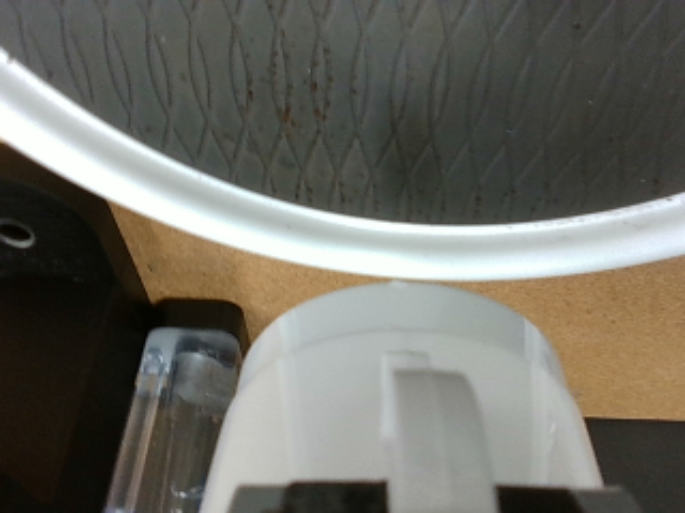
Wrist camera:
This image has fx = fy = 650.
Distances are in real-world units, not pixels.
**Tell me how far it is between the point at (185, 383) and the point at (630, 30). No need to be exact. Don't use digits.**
four hundred sixty-six millimetres

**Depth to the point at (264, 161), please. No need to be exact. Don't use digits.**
one hundred eighty-four millimetres

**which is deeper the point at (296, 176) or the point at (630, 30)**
the point at (296, 176)

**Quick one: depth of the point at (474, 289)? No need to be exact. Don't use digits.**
five hundred thirty-seven millimetres

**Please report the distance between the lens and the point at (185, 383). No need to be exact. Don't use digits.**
five hundred forty millimetres

